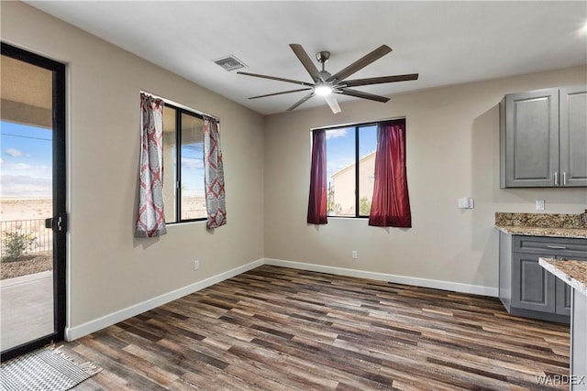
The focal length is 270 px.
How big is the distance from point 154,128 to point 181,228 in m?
1.26

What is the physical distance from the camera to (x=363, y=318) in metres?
2.89

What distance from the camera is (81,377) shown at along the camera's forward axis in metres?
1.94

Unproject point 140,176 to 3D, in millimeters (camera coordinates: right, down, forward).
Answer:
(-1655, -209, 2963)

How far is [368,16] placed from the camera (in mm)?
2307

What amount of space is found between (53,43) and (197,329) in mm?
2840

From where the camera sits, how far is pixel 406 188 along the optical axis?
4.00 meters

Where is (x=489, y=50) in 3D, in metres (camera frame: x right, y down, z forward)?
(2.02, -1.49, 2.82)

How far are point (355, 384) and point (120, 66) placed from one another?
3.56 metres

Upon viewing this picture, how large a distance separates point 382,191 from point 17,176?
4.06m

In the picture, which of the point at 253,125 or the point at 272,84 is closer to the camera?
the point at 272,84

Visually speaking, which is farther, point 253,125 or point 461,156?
point 253,125

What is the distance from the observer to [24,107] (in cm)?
226

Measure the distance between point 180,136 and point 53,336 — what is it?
2405 millimetres

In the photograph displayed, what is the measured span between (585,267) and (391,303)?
2.23 meters

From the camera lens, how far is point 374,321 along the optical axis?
9.21 feet

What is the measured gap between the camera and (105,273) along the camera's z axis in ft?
8.79

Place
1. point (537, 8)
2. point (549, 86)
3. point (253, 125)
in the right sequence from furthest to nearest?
1. point (253, 125)
2. point (549, 86)
3. point (537, 8)

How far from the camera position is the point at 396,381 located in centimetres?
191

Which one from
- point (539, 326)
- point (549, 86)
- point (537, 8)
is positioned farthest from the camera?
point (549, 86)

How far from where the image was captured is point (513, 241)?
9.51 feet

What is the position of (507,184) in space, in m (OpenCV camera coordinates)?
(2.54, -0.13, 3.24)

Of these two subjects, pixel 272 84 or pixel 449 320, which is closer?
pixel 449 320
